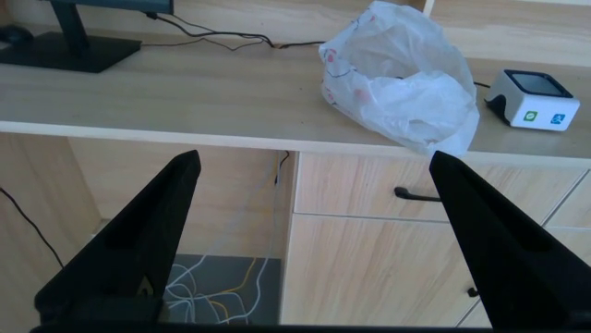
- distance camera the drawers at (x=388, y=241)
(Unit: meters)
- 0.586 metres
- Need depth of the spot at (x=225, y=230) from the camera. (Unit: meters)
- 1.300 metres
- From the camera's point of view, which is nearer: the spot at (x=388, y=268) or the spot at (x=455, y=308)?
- the spot at (x=388, y=268)
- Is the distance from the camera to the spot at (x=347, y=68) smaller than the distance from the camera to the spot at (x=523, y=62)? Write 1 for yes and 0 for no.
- 1
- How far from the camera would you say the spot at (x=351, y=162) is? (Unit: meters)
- 0.468 metres
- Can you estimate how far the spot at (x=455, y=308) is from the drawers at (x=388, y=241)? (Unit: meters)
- 0.321 metres
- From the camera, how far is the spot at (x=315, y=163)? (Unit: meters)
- 0.469 metres
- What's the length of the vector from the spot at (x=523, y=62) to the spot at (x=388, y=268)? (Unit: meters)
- 0.713 metres
